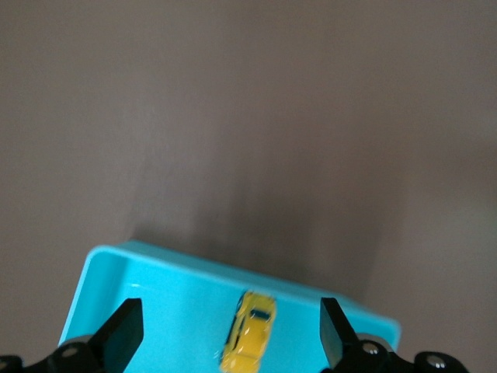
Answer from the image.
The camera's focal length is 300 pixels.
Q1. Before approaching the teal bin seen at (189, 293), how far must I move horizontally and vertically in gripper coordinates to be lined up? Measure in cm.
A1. left 6.5 and down 8.1

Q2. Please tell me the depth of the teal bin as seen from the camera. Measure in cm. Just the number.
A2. 36.5

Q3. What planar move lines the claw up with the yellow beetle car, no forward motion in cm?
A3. right 0.9 and down 11.0

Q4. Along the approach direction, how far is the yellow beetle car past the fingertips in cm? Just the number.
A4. 15.5

